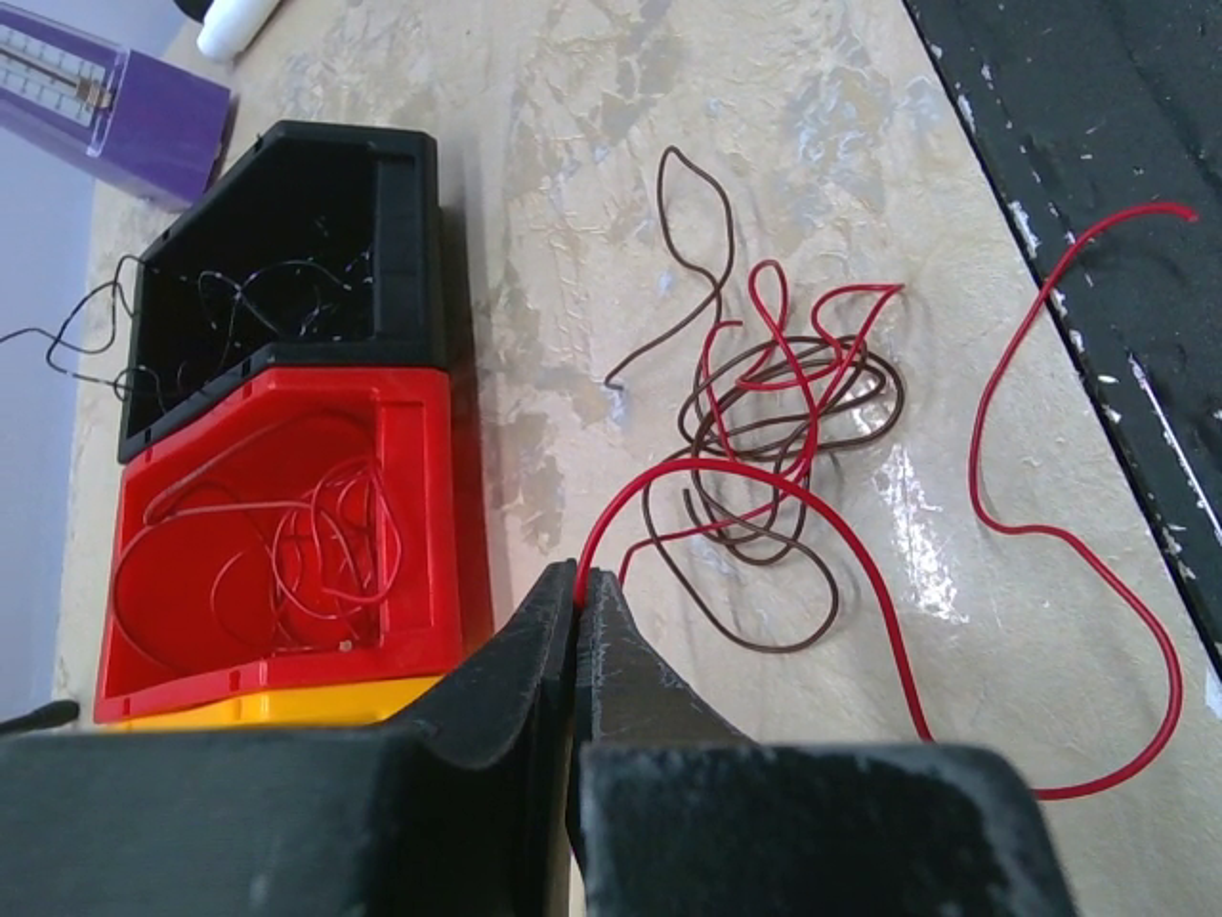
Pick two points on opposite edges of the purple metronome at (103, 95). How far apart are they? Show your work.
Real size ≈ 8.9 cm
Edge pixels: (75, 166), (122, 49)
Size in pixels = √((122 − 75)² + (166 − 49)²) = 126 px
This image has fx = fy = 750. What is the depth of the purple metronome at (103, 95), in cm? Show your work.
Depth = focal length × real size / size in pixels = 750 × 8.9 / 126 = 53.0 cm
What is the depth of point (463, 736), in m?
0.072
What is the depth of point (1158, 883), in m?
0.162
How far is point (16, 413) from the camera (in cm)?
64.8
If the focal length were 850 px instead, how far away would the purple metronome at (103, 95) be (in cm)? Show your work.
Depth = focal length × real size / size in pixels = 850 × 8.9 / 126 = 60.0 cm
